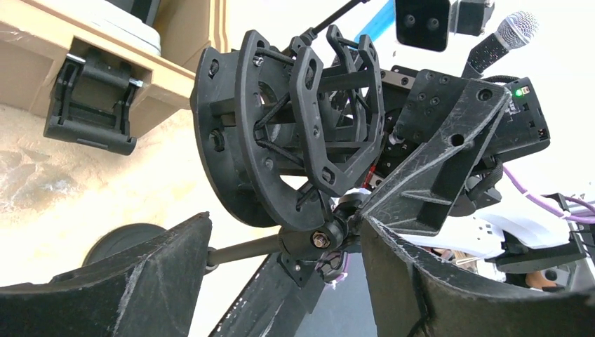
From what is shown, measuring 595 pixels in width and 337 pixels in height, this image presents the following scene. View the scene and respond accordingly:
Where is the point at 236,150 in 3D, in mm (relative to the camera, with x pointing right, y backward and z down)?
(-27, -123, -8)

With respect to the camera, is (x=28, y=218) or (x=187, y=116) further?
(x=187, y=116)

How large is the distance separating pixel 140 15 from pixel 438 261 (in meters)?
0.408

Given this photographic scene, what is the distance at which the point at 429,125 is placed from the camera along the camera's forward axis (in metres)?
0.202

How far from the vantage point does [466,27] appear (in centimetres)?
20.6

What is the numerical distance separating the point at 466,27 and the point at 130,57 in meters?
0.238

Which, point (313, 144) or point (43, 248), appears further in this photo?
point (43, 248)

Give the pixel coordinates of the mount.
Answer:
[295, 127]

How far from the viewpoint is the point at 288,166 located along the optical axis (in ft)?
0.380

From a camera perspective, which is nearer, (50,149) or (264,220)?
(264,220)

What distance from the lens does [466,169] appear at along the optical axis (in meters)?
0.184

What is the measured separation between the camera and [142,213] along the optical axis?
0.355 m

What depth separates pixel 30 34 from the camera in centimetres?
17.5

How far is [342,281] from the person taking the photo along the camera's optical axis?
1.929 ft

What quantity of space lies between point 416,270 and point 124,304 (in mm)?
75

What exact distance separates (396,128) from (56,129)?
0.221 metres

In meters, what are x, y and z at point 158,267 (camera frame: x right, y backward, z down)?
(-0.043, -0.091, 0.029)

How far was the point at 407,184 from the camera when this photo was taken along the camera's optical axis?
167 millimetres
